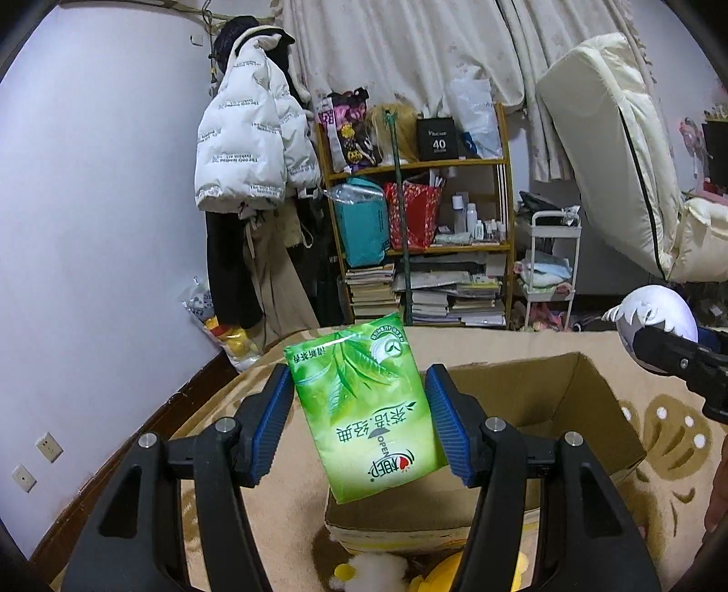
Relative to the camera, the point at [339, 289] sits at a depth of 1.20 m.
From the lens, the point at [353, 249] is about 1.05 m away.
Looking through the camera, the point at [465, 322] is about 1.10 m away.
